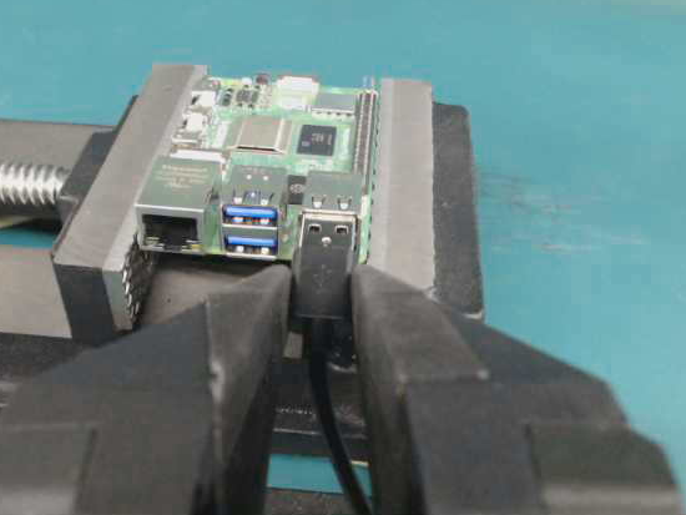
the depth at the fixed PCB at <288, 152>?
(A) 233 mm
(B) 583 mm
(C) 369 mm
(A)
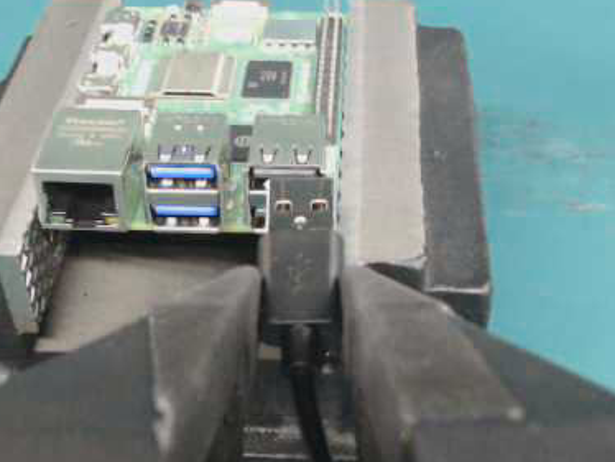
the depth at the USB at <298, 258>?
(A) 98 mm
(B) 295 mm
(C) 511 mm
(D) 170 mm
(D)
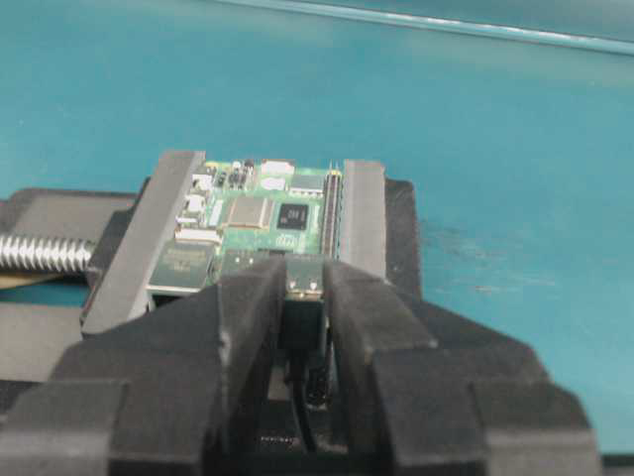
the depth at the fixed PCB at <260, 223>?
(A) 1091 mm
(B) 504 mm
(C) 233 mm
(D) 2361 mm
(C)
